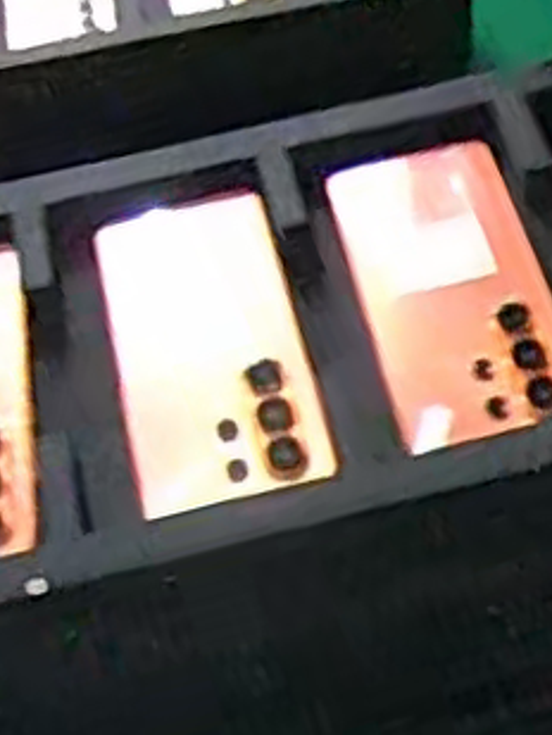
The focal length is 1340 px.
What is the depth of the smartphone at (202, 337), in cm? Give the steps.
Edges: (170, 206), (242, 499)
Actual size across the view: about 13.2 cm
Size in pixels = sqrt((242 - 170)^2 + (499 - 206)^2) = 302 px
Depth = focal length * actual size / size in pixels = 1340 * 13.2 / 302 = 58.6 cm
